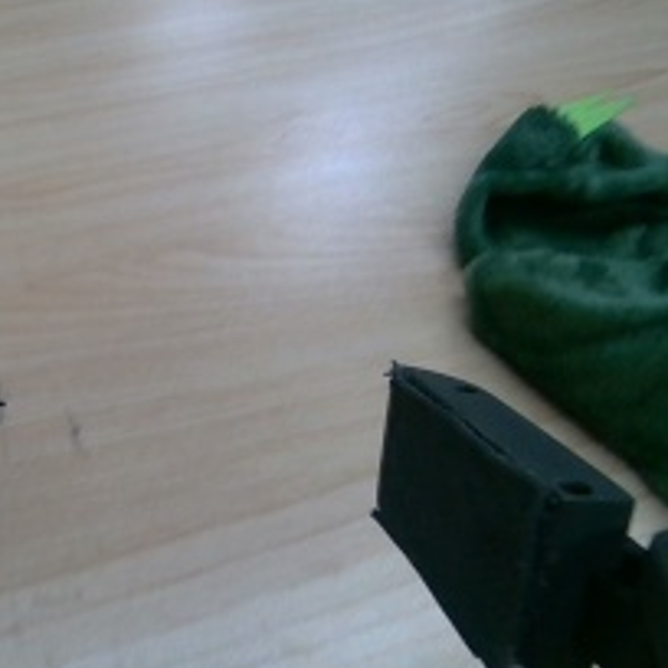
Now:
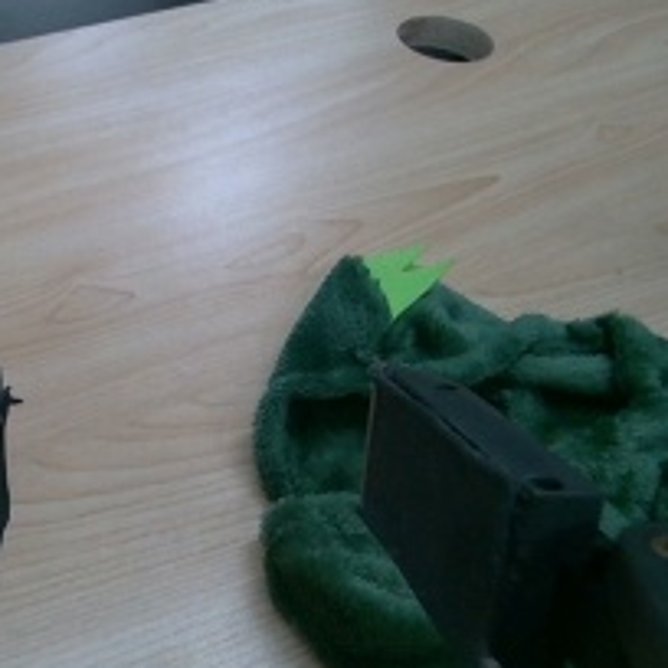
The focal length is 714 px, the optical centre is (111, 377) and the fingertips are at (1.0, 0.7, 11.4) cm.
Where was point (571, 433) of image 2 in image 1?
out of view
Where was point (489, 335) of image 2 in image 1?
[666, 156]
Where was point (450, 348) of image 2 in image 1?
[631, 162]
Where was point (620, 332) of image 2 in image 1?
out of view
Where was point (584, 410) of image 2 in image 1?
out of view
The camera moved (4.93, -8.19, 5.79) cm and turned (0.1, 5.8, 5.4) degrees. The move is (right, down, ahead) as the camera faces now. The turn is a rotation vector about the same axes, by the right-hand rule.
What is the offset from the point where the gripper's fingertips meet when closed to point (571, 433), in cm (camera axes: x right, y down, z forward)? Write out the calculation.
Match in image 1: out of view, so can't triangulate
Depth ≈ 20.2 cm
Right of the camera = (x − centre x) × depth ÷ focal length = (571 − 111) × 20.2 ÷ 714 = 13.0 cm
Down from the camera = (y − centre y) × depth ÷ focal length = (433 − 377) × 20.2 ÷ 714 = 1.6 cm
Offset = (right, down, depth) − fingertips = (13.0, 1.6, 20.2) − (1.0, 0.7, 11.4) = (12.0, 0.9, 8.8) cm
Between the fingers? no
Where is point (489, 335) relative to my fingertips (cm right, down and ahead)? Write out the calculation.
Match in image 1: (666, 156)
Lens distortion: small
With the camera's turn undone = (666, 156) rotated by (-0.1, -5.8, -5.4) degrees = (537, 128)
Disparity in y = 128 − 335 = -207 px
Pixels from centre = 128 − 377 = -249 px
Depth = (focal length × move down − pixels from centre × move ahead) ÷ disparity = (714 × (-8.19) − (-249) × 5.79) ÷ (-207) = (-5847.66 − (-1441.71)) ÷ (-207) = -4405.95 ÷ (-207) = 21.3 cm
Right of the camera = (x − centre x) × depth ÷ focal length = (489 − 111) × 21.3 ÷ 714 = 11.3 cm
Down from the camera = (y − centre y) × depth ÷ focal length = (335 − 377) × 21.3 ÷ 714 = -1.3 cm
Offset = (right, down, depth) − fingertips = (11.3, -1.3, 21.3) − (1.0, 0.7, 11.4) = (10.3, -2.0, 9.9) cm
Between the fingers? no
